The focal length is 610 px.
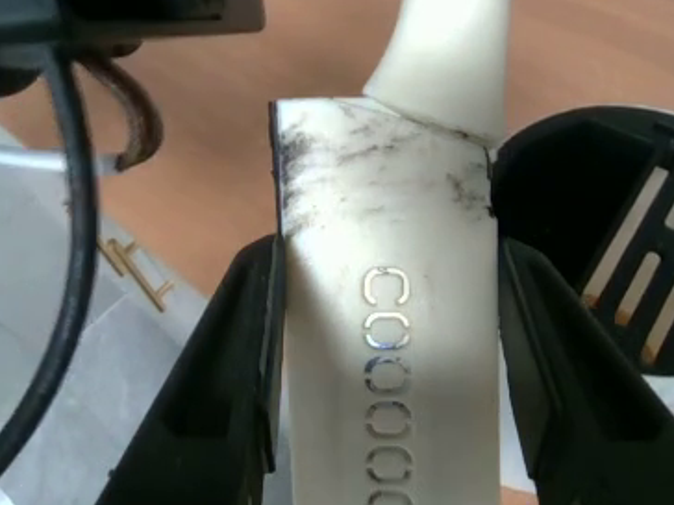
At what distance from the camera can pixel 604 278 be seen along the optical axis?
0.855 feet

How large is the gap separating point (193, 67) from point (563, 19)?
413 mm

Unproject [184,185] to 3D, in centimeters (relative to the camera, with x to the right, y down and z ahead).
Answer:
(-14.4, -6.2, 57.6)

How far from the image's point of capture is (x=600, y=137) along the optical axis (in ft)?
0.967

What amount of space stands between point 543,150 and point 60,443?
1320mm

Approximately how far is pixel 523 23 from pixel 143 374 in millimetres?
1073

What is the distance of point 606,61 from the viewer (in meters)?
0.625

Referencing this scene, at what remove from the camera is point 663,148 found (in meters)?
0.287

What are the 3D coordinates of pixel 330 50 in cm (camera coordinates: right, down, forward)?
(-0.7, -22.1, 67.2)

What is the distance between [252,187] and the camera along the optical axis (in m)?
0.566

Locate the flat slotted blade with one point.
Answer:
[386,439]

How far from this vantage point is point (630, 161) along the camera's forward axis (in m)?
0.291

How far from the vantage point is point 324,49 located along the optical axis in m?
0.676

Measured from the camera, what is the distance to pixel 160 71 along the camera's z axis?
681mm

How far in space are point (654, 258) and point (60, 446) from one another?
134.4cm
